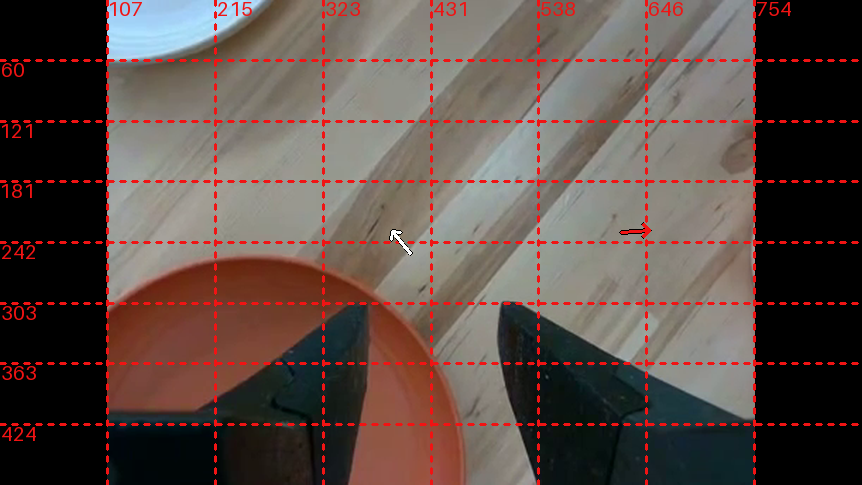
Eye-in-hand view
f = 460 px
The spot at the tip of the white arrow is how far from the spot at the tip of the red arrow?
14.5 centimeters.
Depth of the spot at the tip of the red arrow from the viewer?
26.6 centimeters.
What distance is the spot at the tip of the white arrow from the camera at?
24.8 centimeters.
